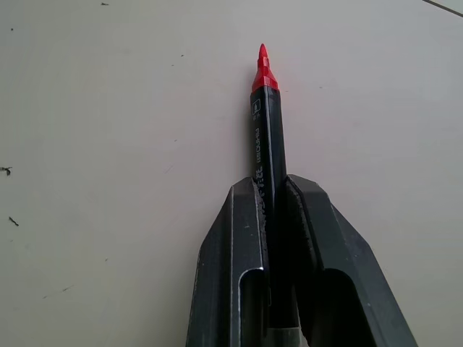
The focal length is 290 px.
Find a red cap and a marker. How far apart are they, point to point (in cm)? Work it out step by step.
Red cap: at (264, 76), depth ≈ 10.8 cm
Marker: at (269, 175), depth ≈ 9.6 cm
Offset across the image ≈ 3.8 cm
Depth offset = 10.8 − 9.6 = 1.2 cm
Straight-line distance = √(offset across the image² + depth offset²) = √(3.8² + 1.2²) = 4.0 cm
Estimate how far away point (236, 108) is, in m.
0.119
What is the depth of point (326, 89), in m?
0.123
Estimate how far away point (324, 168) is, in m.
0.112
